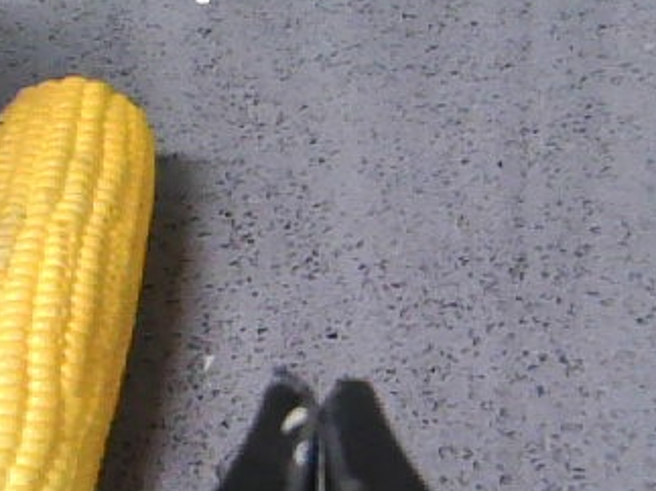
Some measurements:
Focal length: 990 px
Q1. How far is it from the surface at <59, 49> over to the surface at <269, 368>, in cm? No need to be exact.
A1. 18 cm

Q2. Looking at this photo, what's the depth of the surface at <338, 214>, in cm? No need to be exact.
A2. 32 cm

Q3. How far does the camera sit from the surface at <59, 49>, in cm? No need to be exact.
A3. 39 cm

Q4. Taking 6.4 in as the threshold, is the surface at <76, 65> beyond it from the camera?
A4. Yes

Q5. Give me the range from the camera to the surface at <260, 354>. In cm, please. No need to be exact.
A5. 28 cm

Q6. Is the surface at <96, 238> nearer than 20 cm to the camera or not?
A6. No

